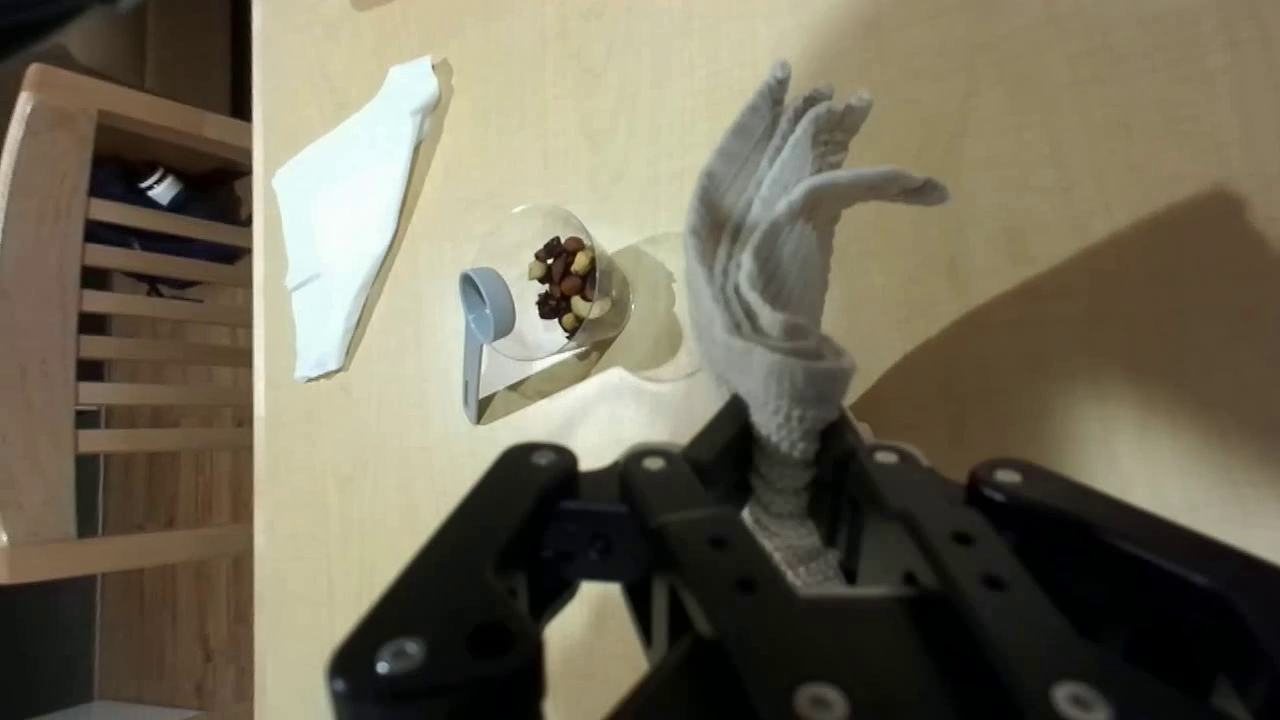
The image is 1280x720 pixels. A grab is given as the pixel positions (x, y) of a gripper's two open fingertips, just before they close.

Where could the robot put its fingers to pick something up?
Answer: [[478, 259], [539, 365]]

